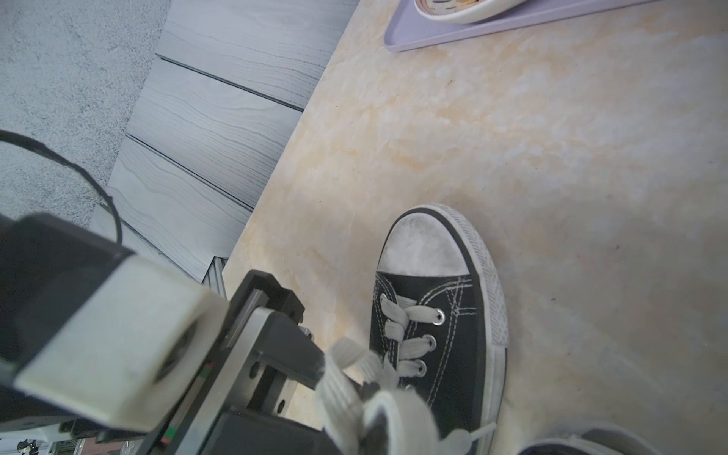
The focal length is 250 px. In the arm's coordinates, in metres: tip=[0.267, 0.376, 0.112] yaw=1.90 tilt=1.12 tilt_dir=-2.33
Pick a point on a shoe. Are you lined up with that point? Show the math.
Shoe: pixel (438, 332)
Going straight down, the gripper lands at: (361, 386)
Offset right in the image: about -0.002 m
Offset up in the image: about 0.025 m
Image right, in the arm's axes = (cos(yaw), sin(yaw)) = (cos(1.90), sin(1.90)) = (-0.323, 0.946)
Image up, in the arm's axes = (-sin(yaw), cos(yaw)) = (-0.946, -0.323)
Move = offset right * image right + offset up * image up = -0.002 * (-0.323, 0.946) + 0.025 * (-0.946, -0.323) = (-0.023, -0.010) m
Target = tip + move = (0.267, 0.376) + (-0.023, -0.010) = (0.244, 0.366) m
Length of the move = sqrt((-0.023)^2 + (-0.010)^2) = 0.025 m
Lined up (within 0.02 m)? 0.025 >= 0.02, so no
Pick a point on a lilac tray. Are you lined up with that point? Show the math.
Lilac tray: pixel (413, 32)
Going straight down, the gripper lands at: (361, 386)
Offset right in the image: about 0.002 m
Offset up in the image: about 0.341 m
Image right, in the arm's axes = (cos(yaw), sin(yaw)) = (cos(1.90), sin(1.90)) = (-0.323, 0.946)
Image up, in the arm's axes = (-sin(yaw), cos(yaw)) = (-0.946, -0.323)
Move = offset right * image right + offset up * image up = 0.002 * (-0.323, 0.946) + 0.341 * (-0.946, -0.323) = (-0.323, -0.108) m
Target = tip + move = (0.267, 0.376) + (-0.323, -0.108) = (-0.056, 0.268) m
Length of the move = sqrt((-0.323)^2 + (-0.108)^2) = 0.341 m
Lined up (within 0.02 m)? 0.341 >= 0.02, so no
